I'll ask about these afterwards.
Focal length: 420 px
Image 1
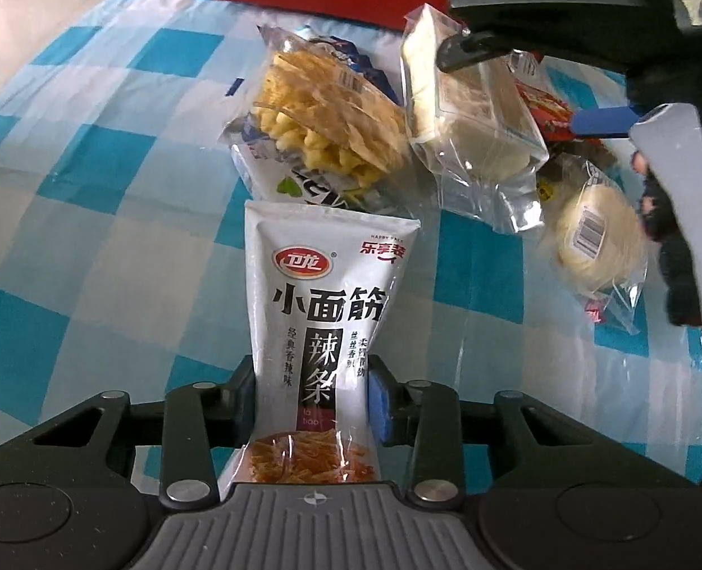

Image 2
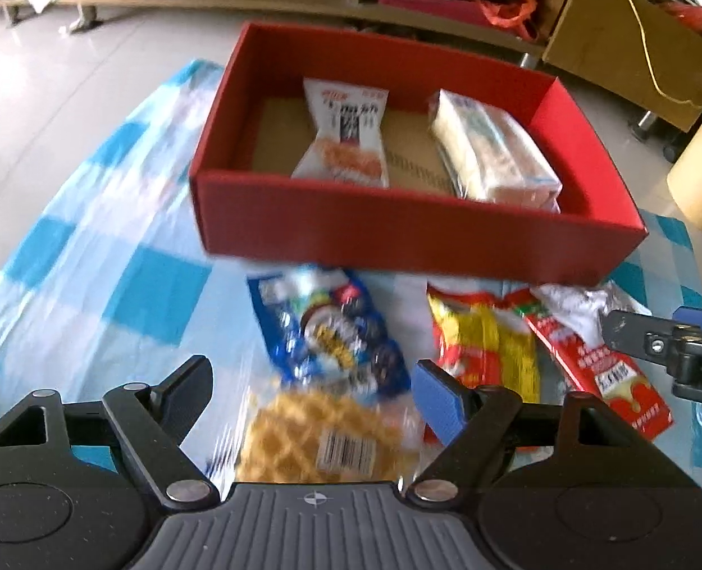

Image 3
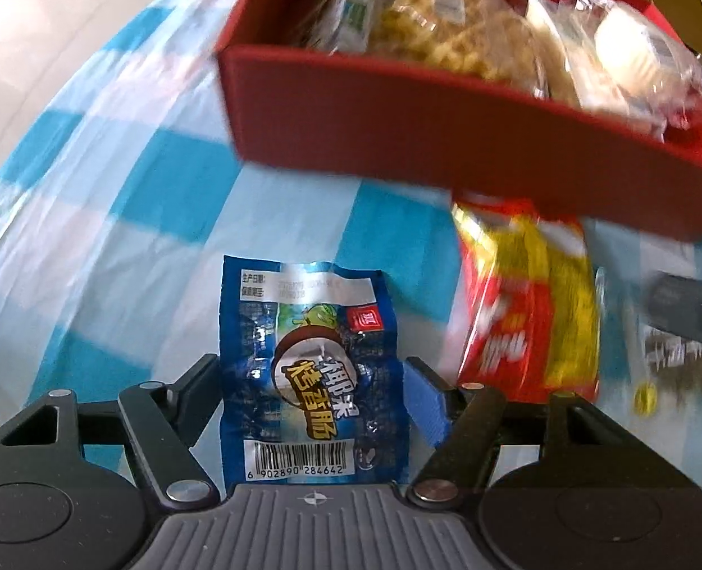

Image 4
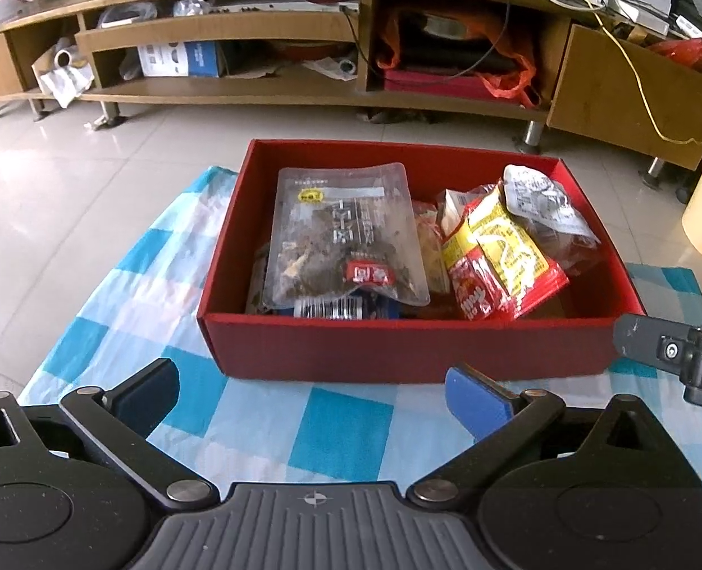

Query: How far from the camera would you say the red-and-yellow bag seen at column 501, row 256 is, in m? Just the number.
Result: 0.251
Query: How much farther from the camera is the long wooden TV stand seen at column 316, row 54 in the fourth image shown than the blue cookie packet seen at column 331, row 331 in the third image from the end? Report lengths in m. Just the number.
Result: 0.690
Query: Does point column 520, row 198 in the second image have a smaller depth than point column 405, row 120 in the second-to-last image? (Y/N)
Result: N
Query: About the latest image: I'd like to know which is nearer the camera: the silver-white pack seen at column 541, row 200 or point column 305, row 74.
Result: silver-white pack seen at column 541, row 200
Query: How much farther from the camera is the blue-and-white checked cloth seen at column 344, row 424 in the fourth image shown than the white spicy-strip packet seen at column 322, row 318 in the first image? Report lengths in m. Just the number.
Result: 0.108
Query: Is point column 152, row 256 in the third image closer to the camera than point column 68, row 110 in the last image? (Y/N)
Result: Y
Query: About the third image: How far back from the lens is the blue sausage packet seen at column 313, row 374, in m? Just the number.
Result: 0.142
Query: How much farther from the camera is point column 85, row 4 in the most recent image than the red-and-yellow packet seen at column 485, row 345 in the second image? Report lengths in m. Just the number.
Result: 0.441
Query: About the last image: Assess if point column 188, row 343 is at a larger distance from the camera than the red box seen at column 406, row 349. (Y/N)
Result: Y
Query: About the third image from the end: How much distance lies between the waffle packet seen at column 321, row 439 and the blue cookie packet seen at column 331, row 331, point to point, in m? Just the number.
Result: 0.068
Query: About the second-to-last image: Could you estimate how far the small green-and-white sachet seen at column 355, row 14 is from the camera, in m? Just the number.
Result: 0.158
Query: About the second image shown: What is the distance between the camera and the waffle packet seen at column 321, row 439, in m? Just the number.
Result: 0.167
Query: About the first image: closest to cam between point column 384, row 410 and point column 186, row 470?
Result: point column 186, row 470
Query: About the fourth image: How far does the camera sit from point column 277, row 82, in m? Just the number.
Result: 0.861
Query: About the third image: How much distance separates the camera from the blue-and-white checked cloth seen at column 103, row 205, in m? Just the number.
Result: 0.176
